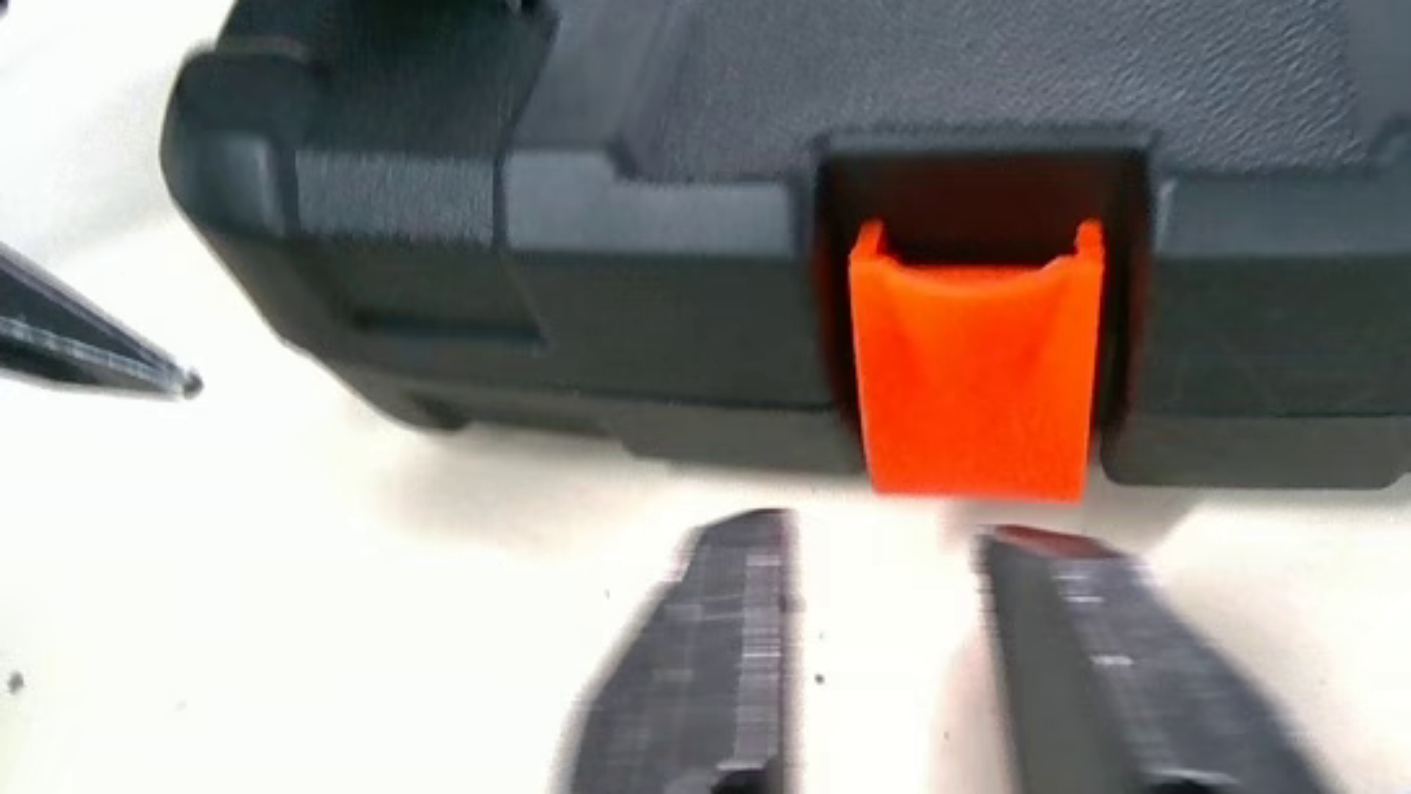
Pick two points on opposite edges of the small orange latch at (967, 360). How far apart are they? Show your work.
Actual span: about 2.8 cm
Opposite edges: (857, 360), (1095, 360)
Span in the image = 1095 - 857 = 238 px
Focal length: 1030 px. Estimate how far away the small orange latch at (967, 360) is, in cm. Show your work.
Depth = focal length * actual span / span in the image = 1030 * 2.8 / 238 = 12.1 cm
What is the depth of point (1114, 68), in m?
0.112
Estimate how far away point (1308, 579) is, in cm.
13.7
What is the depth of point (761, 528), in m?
0.102
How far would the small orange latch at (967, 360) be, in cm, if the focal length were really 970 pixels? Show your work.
Depth = focal length * actual span / span in the image = 970 * 2.8 / 238 = 11.4 cm
